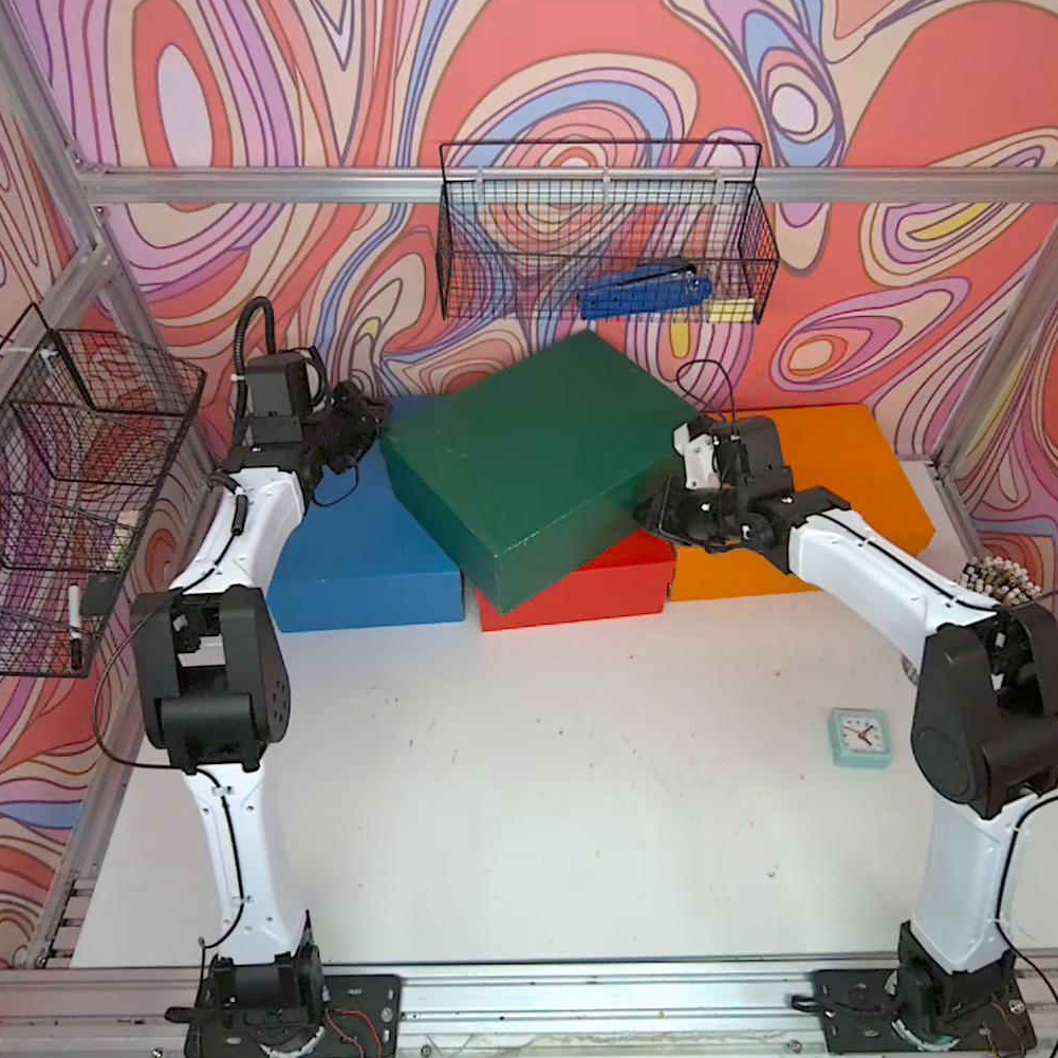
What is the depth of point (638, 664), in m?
1.014
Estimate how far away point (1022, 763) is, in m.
0.530
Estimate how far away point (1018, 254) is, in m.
1.000
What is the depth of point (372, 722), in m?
0.963
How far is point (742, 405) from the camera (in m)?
1.163
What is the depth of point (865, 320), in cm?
107.6
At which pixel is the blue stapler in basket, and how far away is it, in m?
(650, 289), 0.831 m
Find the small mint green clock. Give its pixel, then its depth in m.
(860, 744), 0.911 m
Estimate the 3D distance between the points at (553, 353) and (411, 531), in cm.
33.1
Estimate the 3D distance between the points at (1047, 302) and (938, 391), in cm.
19.3
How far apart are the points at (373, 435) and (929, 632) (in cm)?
62.0
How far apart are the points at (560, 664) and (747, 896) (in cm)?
34.5
